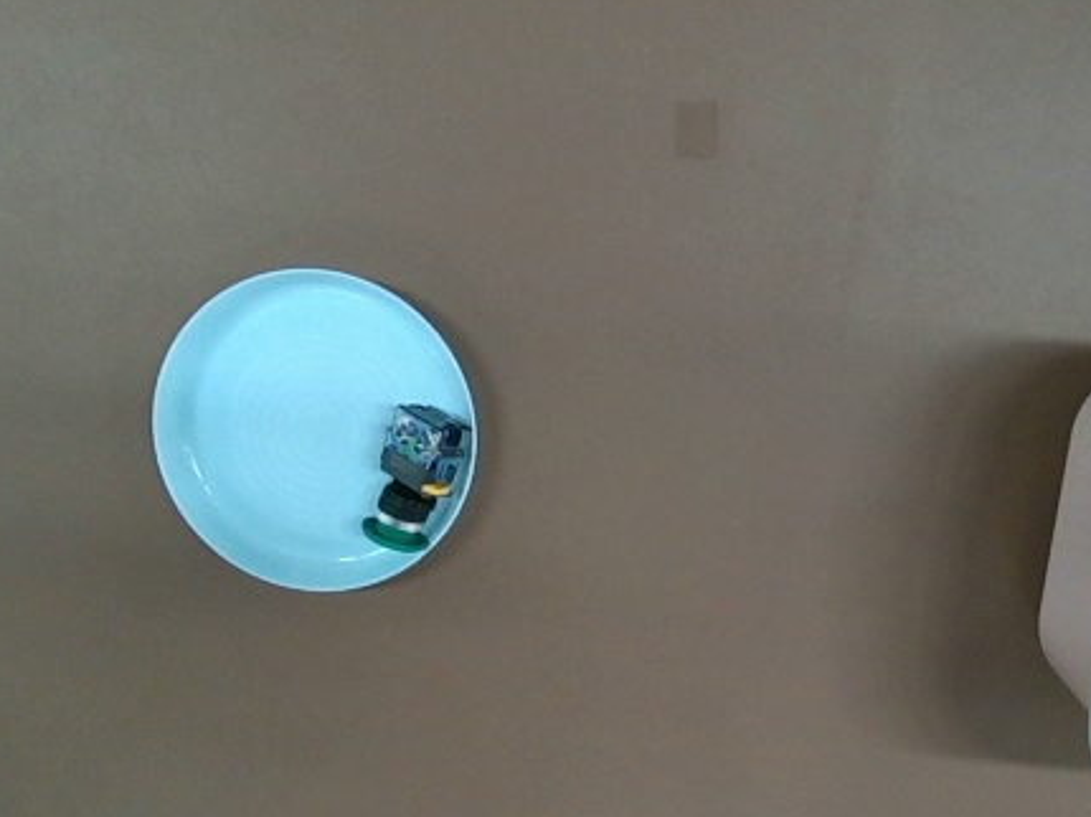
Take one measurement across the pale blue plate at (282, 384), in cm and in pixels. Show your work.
Actual size ≈ 18.2 cm
Opposite edges: (254, 573), (360, 280)
Size in the image = sqrt((360 - 254)^2 + (573 - 280)^2) = 312 px
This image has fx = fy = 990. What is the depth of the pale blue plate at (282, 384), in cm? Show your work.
Depth = focal length * actual size / size in the image = 990 * 18.2 / 312 = 57.8 cm
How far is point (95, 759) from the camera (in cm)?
62.2
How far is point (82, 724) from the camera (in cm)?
61.7
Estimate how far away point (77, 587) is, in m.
0.598
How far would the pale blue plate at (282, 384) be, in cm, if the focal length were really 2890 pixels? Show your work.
Depth = focal length * actual size / size in the image = 2890 * 18.2 / 312 = 168.6 cm
